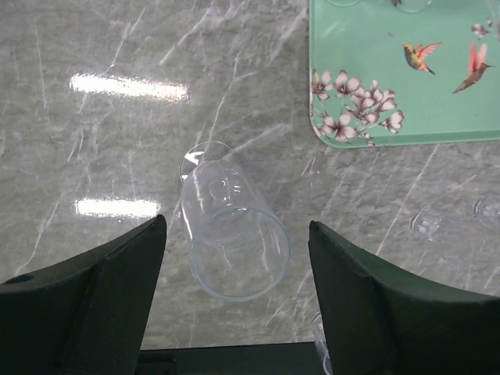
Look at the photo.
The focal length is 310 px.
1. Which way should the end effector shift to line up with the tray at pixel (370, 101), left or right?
Right.
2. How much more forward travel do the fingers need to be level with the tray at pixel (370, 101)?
253mm.
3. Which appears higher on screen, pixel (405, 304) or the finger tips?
The finger tips.
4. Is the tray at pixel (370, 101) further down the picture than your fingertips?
No.
